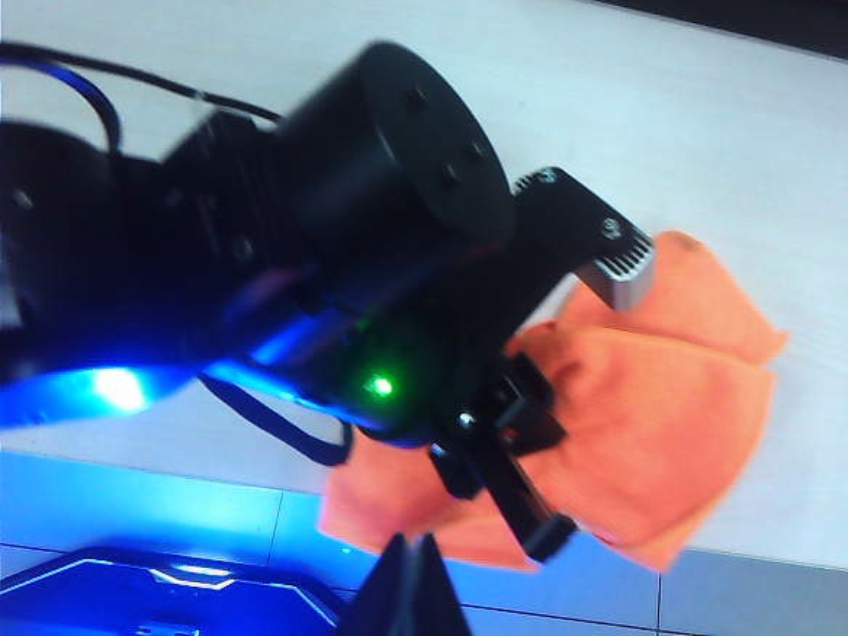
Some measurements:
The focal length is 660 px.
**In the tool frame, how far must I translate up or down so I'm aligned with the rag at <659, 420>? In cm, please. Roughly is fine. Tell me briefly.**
Move 13 cm down.

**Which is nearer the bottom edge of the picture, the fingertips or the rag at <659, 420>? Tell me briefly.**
The fingertips are closer to the bottom edge than the rag at <659, 420>.

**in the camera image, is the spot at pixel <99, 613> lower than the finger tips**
Yes.

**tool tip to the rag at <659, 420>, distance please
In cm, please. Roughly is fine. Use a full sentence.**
The separation between the fingertips and the rag at <659, 420> measures 24 cm.

